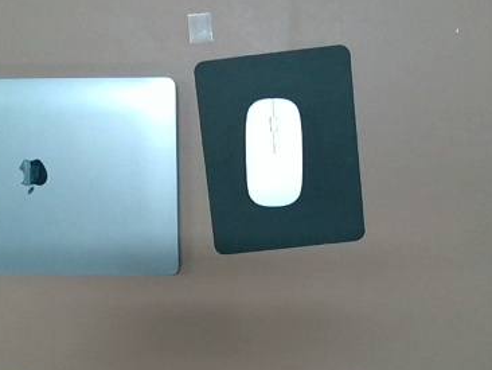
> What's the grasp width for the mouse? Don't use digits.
Six centimetres
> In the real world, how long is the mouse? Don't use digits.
Eleven centimetres
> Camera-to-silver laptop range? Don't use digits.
Fifty-six centimetres
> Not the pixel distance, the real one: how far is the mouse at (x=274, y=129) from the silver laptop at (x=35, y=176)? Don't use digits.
Twenty-six centimetres
